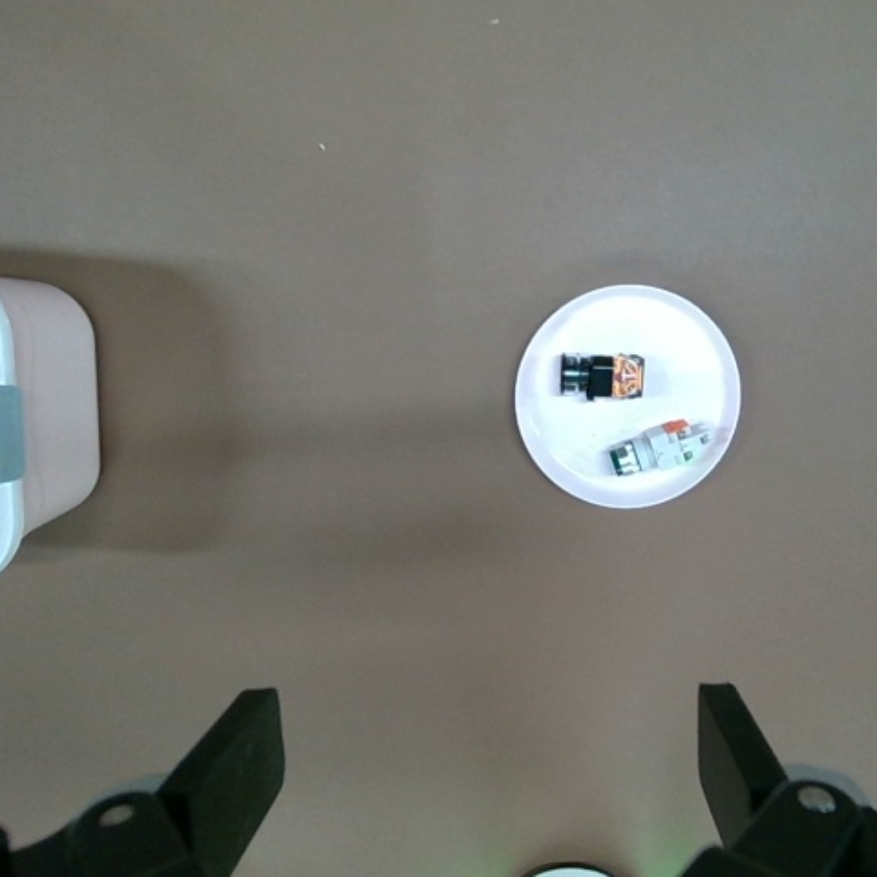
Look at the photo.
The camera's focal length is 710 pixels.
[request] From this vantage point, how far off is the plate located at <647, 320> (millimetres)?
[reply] The depth is 583 mm.
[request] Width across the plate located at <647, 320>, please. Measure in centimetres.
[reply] I'd say 18.6 cm.
